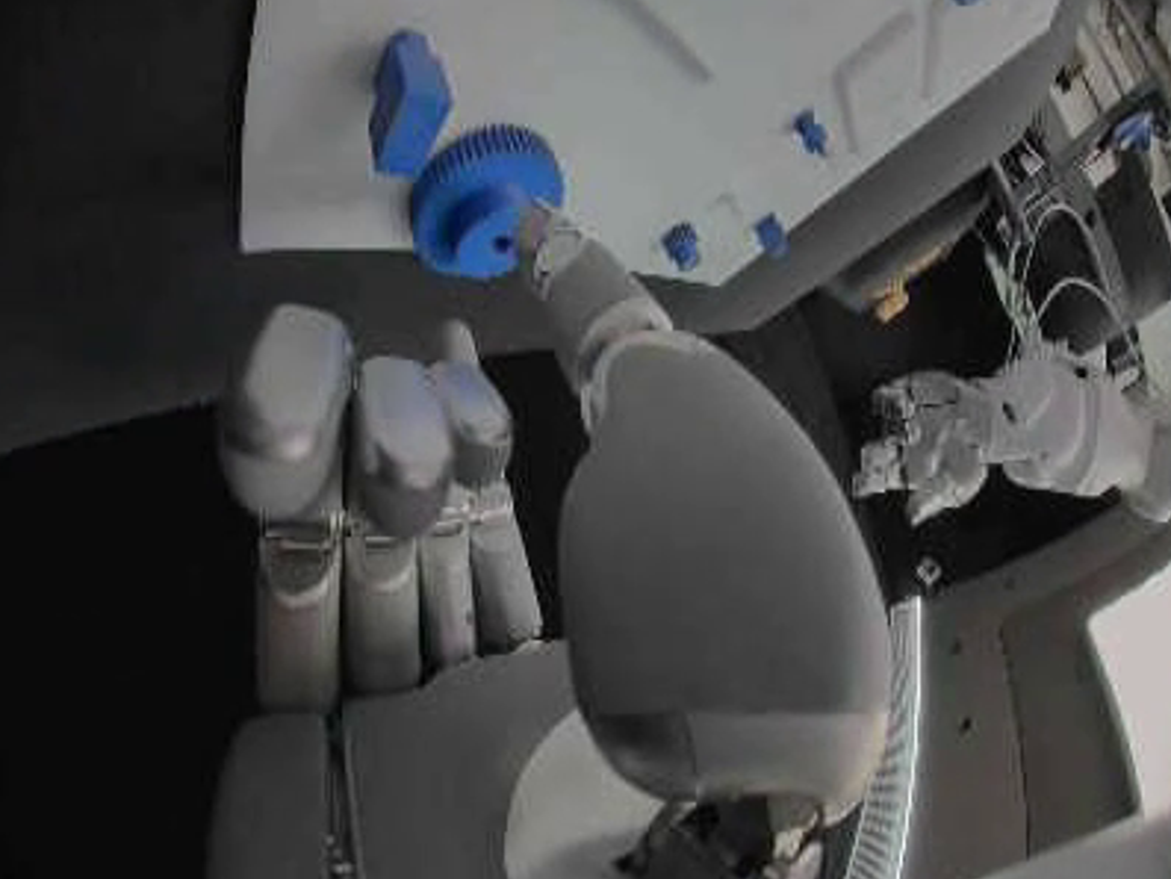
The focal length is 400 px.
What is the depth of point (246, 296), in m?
0.143
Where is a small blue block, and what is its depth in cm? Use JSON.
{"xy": [411, 98], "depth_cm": 7.3}
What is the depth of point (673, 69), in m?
0.121
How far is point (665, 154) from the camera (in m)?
0.165
